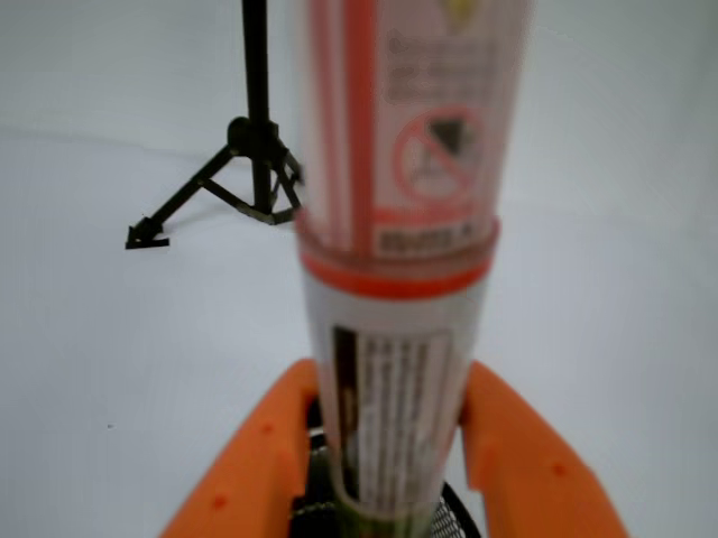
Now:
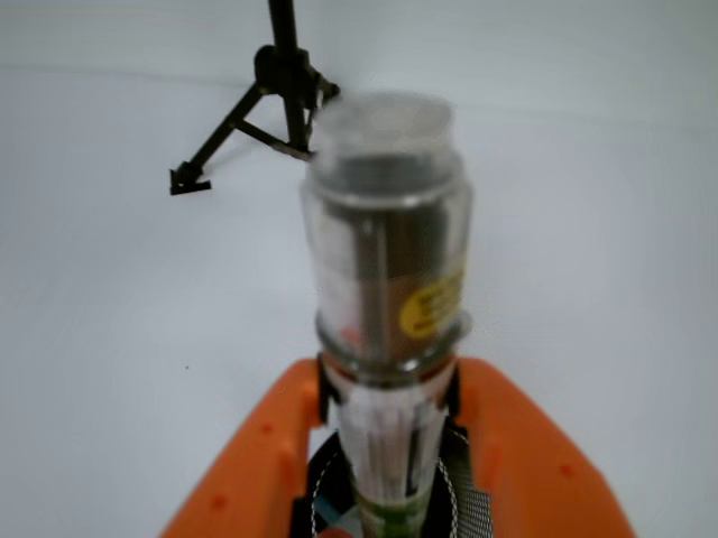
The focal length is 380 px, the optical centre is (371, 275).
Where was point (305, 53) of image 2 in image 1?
[275, 125]
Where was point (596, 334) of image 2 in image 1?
[552, 392]
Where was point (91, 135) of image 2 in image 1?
[53, 192]
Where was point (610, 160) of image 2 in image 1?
[546, 240]
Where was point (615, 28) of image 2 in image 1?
[537, 132]
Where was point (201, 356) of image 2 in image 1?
[131, 414]
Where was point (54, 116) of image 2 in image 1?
[18, 174]
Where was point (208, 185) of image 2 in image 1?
[166, 242]
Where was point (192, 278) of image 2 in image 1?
[134, 330]
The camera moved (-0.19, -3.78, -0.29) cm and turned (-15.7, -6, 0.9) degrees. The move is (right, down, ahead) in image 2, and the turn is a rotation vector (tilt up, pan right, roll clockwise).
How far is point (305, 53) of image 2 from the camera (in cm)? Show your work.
In image 1: (275, 125)
Lens distortion: small
Without the rotation = (275, 125) rotated by (15.7, 6, -0.9) degrees = (301, -7)
Disparity in y = -7 − 53 = -60 px
Pixels from centre = -7 − 275 = -282 px
Depth = (focal length × move down − pixels from centre × move ahead) ÷ disparity = (380 × (-3.78) − (-282) × (-0.29)) ÷ (-60) = (-1436.4 − 81.78) ÷ (-60) = -1518.18 ÷ (-60) = 25.3 cm
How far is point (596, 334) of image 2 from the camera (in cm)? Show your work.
In image 1: (552, 392)
Lens distortion: small
Without the rotation = (552, 392) rotated by (15.7, 6, -0.9) degrees = (595, 285)
Disparity in y = 285 − 334 = -49 px
Pixels from centre = 285 − 275 = 10 px
Depth = (focal length × move down − pixels from centre × move ahead) ÷ disparity = (380 × (-3.78) − 10 × (-0.29)) ÷ (-49) = (-1436.4 − (-2.9)) ÷ (-49) = -1433.5 ÷ (-49) = 29.3 cm
